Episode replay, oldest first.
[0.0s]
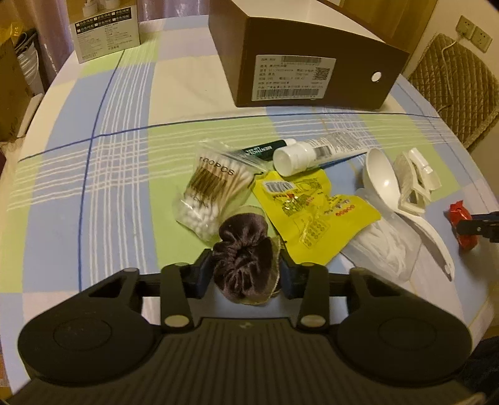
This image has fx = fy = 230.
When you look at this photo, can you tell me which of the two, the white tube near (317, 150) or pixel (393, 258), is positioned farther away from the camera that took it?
white tube near (317, 150)
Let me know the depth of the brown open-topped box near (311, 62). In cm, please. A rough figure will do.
22
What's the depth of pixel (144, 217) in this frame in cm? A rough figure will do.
18
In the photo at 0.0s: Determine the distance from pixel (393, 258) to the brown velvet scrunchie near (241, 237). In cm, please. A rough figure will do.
13
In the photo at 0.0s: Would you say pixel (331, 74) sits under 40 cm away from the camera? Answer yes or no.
yes
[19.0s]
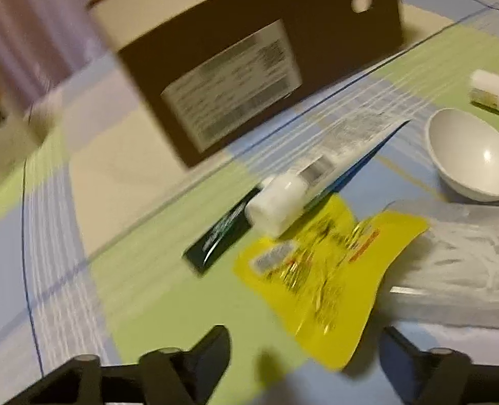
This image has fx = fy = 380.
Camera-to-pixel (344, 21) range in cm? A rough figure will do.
28
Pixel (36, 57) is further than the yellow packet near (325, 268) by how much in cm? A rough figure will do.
103
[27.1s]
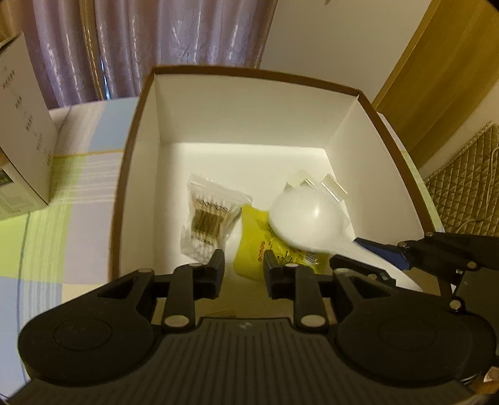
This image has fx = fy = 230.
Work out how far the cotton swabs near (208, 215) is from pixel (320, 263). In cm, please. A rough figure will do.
12
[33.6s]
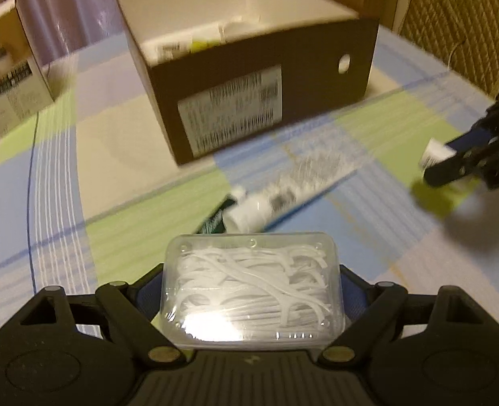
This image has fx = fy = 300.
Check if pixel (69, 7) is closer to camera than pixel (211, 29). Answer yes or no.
no
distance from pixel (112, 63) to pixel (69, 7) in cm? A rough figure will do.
101
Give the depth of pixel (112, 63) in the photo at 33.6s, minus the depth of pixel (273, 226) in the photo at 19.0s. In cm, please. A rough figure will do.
21
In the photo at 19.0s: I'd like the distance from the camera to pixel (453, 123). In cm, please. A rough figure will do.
20
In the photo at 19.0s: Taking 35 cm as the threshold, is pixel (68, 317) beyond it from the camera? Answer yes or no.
no
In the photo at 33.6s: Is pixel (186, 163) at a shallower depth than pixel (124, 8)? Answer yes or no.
yes
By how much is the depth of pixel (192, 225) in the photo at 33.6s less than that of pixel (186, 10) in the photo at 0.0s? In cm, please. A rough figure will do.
77
